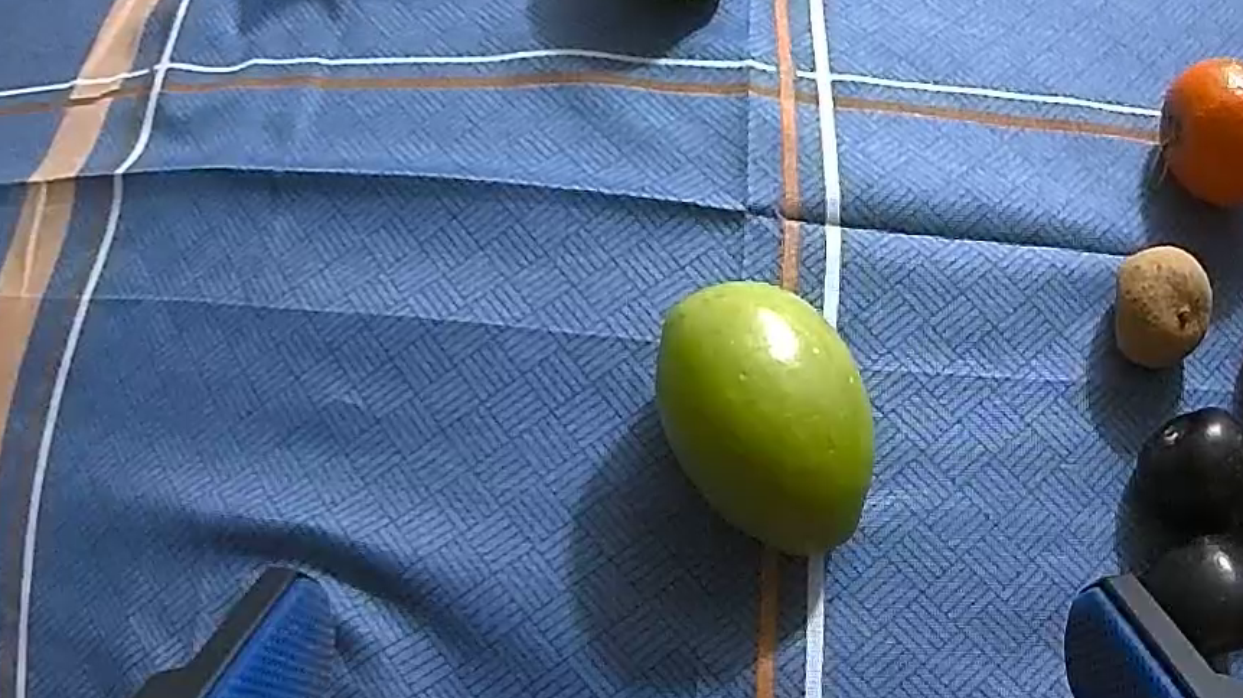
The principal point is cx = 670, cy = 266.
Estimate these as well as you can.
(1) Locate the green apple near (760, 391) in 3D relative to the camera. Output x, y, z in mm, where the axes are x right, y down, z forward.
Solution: 13, 13, 155
